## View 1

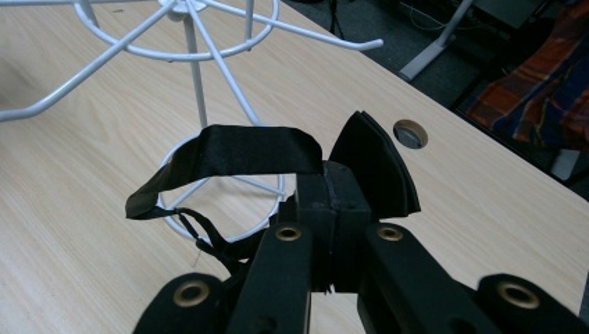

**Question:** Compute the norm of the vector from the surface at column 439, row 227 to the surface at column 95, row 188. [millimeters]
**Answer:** 373

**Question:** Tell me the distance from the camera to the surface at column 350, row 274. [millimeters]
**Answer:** 82

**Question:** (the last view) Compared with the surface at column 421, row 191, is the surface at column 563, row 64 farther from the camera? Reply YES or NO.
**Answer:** YES

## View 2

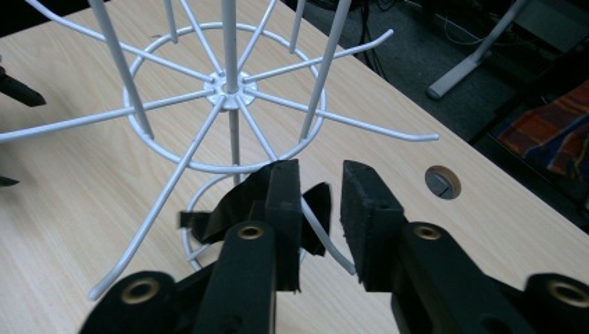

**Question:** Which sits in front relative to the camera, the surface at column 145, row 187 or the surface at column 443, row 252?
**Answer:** surface at column 443, row 252

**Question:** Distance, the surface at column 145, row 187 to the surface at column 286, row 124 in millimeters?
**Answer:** 187

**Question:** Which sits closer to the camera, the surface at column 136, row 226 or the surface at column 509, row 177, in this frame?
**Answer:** surface at column 136, row 226

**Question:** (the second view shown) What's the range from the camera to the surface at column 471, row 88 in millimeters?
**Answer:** 1372

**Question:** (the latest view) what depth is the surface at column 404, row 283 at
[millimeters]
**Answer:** 71

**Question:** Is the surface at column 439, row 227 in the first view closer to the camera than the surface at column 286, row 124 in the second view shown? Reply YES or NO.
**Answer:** YES

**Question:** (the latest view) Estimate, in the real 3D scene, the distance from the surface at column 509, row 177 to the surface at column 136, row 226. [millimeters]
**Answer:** 468

